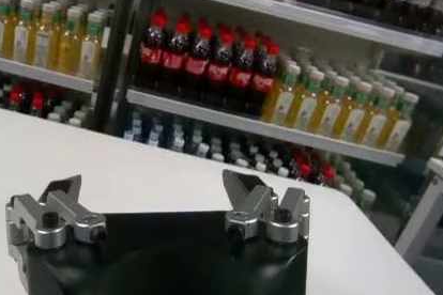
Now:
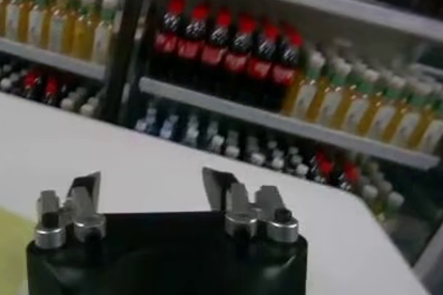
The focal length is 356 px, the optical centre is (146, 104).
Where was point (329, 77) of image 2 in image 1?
[304, 84]
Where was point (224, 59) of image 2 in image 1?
[207, 69]
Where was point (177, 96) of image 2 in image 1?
[161, 106]
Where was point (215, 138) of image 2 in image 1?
[201, 146]
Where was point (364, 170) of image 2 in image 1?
[338, 170]
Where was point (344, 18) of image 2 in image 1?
[313, 29]
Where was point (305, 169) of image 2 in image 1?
[286, 171]
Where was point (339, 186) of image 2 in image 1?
[321, 185]
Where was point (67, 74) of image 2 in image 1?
[53, 88]
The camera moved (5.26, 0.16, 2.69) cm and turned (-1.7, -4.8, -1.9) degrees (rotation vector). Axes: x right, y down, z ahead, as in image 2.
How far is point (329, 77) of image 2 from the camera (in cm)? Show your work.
Match in image 1: (304, 84)
Lens distortion: small
With the camera's turn undone = (304, 84) rotated by (1.7, 4.8, 1.9) degrees = (342, 78)
Shift in x = 342 - 329 = 13 px
Pixels from centre = 342 - 146 = 196 px
Depth = (focal length · move right - pixels from centre · move ahead) / shift = (356 · 5.26 - 196 · 2.69) / 13 = (1872.56 - 527.24) / 13 = 1345.32 / 13 = 103.5 cm
